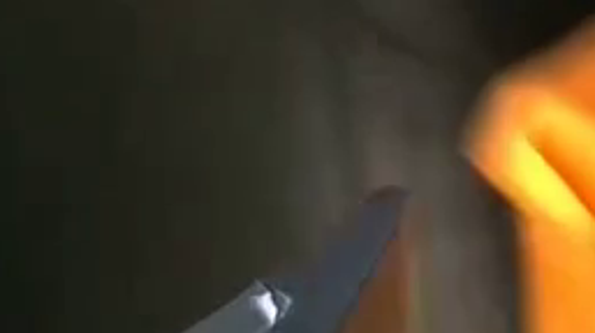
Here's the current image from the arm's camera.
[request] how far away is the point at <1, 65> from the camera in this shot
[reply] 41.1 cm.
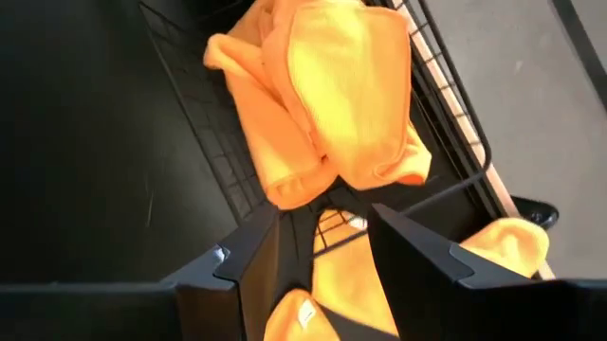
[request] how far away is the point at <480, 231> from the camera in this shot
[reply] 37.2 cm.
